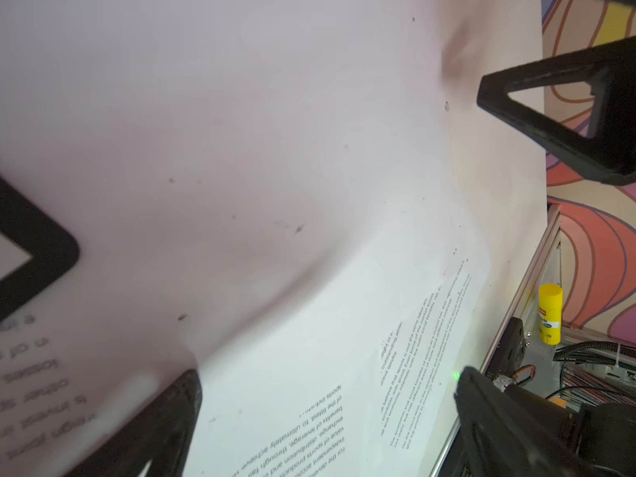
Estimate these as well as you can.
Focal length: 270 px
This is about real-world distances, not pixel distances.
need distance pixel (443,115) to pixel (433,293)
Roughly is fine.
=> roughly 11 cm
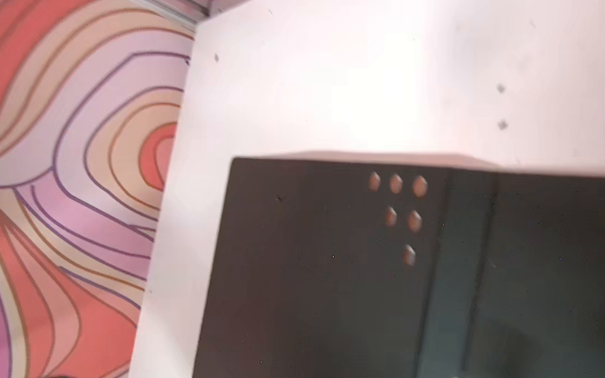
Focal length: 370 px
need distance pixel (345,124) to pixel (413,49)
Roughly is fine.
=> roughly 6 cm
